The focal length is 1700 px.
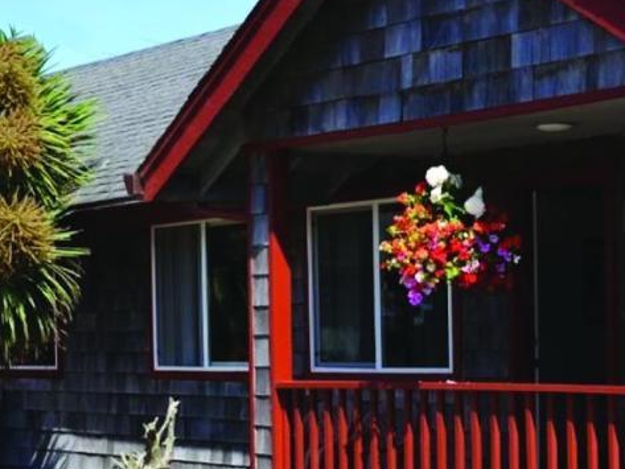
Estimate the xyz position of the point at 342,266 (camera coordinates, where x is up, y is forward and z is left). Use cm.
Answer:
(-24, 1311, -23)

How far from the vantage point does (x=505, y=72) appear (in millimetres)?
9499

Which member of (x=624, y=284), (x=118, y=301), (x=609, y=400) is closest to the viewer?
(x=609, y=400)

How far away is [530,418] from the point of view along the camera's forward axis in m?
9.48

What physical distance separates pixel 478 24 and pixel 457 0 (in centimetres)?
24

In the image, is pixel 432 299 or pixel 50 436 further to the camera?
pixel 50 436

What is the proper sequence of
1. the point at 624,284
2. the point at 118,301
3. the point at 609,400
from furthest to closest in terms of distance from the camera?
the point at 118,301
the point at 624,284
the point at 609,400

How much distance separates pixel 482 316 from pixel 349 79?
2.34m

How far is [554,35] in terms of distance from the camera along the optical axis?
361 inches

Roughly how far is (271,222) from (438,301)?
1807mm

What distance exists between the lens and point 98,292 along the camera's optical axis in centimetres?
1564

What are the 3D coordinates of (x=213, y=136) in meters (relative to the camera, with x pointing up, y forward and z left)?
(0.66, 11.40, 0.67)

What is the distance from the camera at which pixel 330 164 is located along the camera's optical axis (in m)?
12.5

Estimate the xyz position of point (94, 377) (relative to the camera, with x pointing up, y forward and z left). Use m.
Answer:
(-1.31, 15.64, 2.00)

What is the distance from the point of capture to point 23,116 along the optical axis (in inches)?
571

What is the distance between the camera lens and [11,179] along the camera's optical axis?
47.5 feet

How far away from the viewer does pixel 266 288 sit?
11.2 meters

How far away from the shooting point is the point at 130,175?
11.8m

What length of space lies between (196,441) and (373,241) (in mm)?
2737

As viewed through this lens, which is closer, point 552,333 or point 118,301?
point 552,333

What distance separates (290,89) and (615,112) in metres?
2.25

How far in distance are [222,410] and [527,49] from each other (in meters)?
5.61

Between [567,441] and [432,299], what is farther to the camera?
[432,299]
